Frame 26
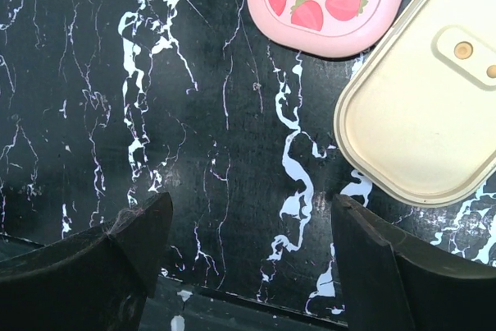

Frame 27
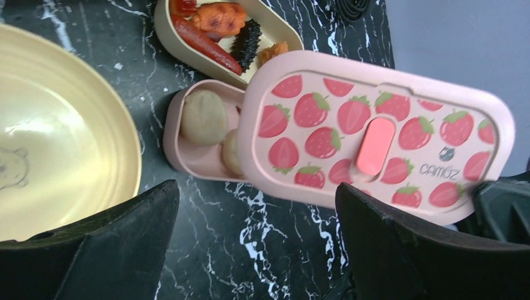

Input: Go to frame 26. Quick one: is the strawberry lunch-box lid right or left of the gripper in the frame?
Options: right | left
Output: right
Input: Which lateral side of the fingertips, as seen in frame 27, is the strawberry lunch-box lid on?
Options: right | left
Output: right
